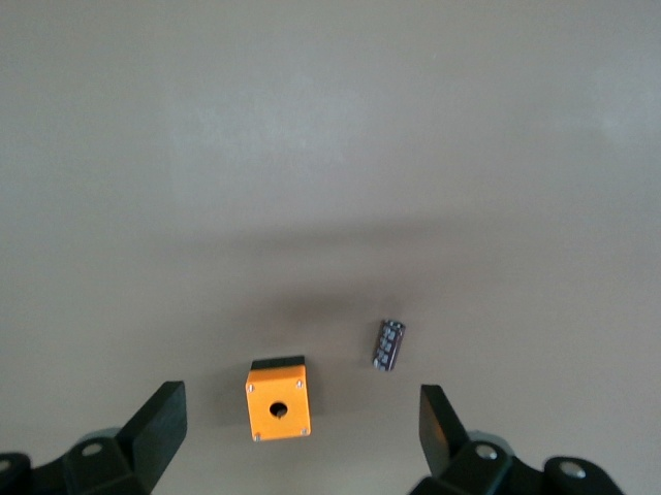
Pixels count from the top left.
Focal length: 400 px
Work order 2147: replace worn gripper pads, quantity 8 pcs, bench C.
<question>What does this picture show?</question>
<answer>It shows an orange and black box with a round hole and a small dark cylinder on a plain grey surface, with two black gripper fingers at the bottom edge.</answer>
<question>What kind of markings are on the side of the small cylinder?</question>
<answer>Pale printed markings</answer>
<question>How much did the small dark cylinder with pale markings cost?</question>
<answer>The photo gives no way to tell what it cost.</answer>
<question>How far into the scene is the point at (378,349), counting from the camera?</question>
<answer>about 0.532 metres</answer>
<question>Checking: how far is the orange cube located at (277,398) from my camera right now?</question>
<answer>about 0.484 metres</answer>
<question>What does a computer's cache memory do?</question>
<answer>It keeps frequently used data close to the processor so it can be reached quickly.</answer>
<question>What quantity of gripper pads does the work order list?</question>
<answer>8 pcs</answer>
